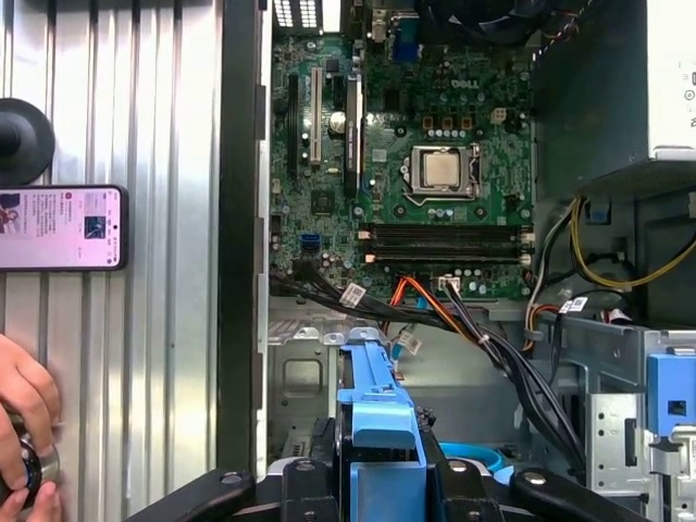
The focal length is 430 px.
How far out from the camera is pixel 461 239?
393 millimetres

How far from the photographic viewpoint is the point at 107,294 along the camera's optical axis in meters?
0.403

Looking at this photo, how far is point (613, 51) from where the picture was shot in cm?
29.5

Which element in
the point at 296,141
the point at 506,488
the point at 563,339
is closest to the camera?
the point at 506,488

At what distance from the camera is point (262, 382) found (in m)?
0.242

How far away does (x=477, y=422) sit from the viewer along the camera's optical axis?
0.412m

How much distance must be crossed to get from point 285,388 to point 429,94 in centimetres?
30.8

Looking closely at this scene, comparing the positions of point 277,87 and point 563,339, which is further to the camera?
point 277,87

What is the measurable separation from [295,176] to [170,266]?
0.146 meters

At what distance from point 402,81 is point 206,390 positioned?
0.345 metres

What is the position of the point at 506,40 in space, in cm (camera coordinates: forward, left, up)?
(35.0, -13.0, 18.5)

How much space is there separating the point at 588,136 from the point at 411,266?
174mm

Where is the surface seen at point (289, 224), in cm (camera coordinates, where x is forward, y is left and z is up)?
(39.2, 5.3, 3.8)

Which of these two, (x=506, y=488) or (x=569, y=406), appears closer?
(x=506, y=488)

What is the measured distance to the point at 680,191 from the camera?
0.355 metres

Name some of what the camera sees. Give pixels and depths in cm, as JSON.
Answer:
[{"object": "phone", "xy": [61, 228], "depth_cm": 39.1}]

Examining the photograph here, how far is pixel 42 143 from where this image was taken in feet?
1.313

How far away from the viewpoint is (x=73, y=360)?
1.314 ft
